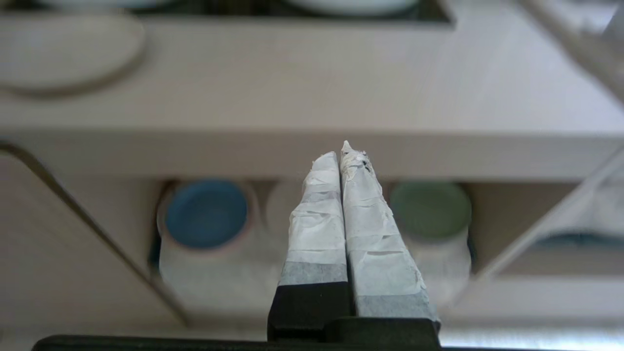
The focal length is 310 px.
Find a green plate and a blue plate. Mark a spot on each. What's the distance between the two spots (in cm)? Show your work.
Green plate: pixel (431, 209), depth ≈ 79.7 cm
Blue plate: pixel (204, 214), depth ≈ 77.1 cm
Difference in the image plane ≈ 56.8 cm
Depth difference = 79.7 - 77.1 = 2.6 cm
Total distance = sqrt(difference in the image plane^2 + depth difference^2) = sqrt(56.8^2 + 2.6^2) = 56.9 cm
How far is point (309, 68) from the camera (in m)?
0.44
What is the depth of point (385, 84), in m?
0.42
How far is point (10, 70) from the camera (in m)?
0.41
